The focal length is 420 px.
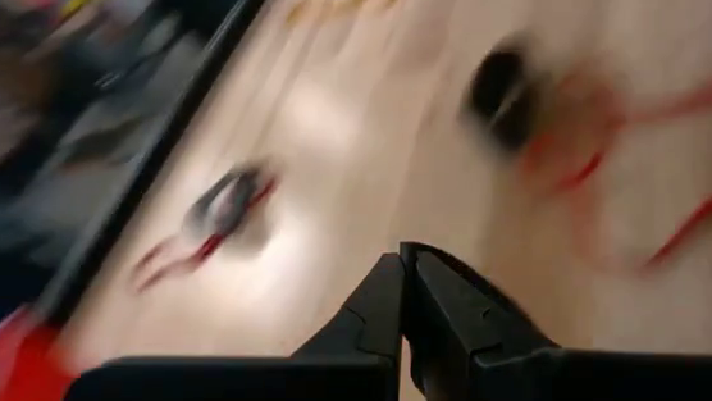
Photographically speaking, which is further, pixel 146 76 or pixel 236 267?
pixel 146 76

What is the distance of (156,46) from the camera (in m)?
3.44

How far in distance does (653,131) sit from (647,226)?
3.9 centimetres

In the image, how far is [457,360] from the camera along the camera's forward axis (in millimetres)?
63

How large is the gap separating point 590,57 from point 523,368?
0.18 meters

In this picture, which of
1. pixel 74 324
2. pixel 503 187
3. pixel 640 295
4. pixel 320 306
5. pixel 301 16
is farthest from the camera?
pixel 301 16

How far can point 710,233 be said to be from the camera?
0.386ft

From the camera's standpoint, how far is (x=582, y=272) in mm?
132

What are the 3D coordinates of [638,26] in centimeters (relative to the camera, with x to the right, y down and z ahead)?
(12.1, -7.5, 17.2)

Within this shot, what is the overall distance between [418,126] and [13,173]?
16.448 ft

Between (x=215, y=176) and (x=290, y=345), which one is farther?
(x=215, y=176)

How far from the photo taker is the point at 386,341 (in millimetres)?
62

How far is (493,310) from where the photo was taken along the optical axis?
0.07 m

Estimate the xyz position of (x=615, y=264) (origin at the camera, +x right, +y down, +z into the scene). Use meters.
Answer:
(0.082, 0.020, 0.128)

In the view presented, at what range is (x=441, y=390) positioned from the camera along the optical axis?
0.07 m

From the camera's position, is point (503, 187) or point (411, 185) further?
point (411, 185)

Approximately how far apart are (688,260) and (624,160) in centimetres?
4.2

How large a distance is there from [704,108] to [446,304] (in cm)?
13.2

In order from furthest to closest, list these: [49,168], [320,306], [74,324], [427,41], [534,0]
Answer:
[49,168] → [74,324] → [427,41] → [534,0] → [320,306]

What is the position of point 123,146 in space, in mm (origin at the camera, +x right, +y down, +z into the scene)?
(-1906, -442, 3456)

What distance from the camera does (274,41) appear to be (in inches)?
16.22

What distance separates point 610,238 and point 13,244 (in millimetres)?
3067

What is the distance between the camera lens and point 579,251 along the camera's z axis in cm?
13.7
